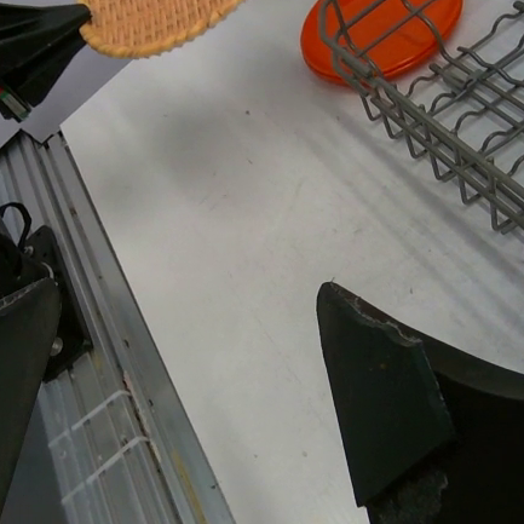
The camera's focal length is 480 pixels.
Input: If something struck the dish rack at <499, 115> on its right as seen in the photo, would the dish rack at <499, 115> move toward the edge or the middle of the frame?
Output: the middle
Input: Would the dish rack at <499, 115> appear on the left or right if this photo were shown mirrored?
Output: left
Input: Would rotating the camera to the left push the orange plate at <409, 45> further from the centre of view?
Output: yes
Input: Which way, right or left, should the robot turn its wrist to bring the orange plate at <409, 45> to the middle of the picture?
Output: right
